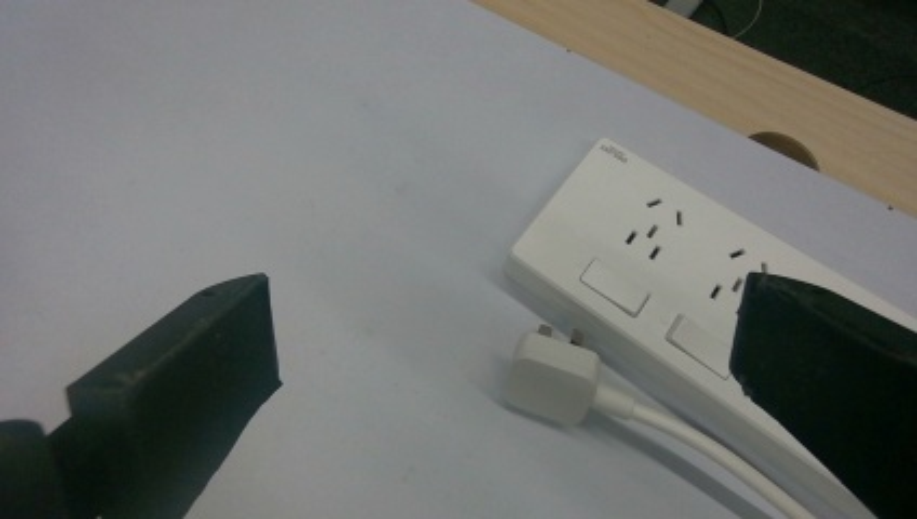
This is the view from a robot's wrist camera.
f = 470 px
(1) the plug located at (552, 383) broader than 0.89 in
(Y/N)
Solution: Y.
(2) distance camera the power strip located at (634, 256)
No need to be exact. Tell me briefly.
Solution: Approximately 9 in.
